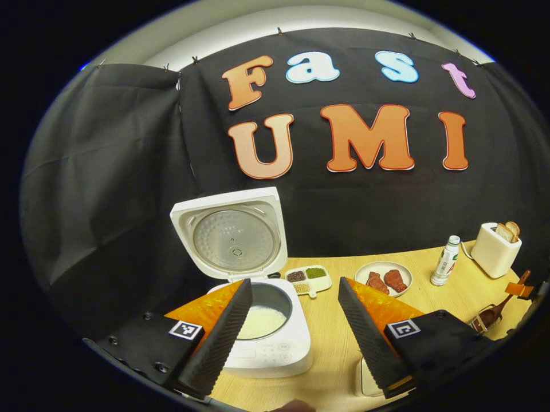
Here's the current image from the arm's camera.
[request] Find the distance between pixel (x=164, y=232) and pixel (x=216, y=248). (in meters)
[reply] 0.525
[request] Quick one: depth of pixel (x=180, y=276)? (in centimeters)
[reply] 78.6
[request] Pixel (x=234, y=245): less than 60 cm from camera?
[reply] Yes.
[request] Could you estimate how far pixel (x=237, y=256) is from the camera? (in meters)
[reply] 0.429
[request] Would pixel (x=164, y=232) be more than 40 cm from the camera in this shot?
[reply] Yes.
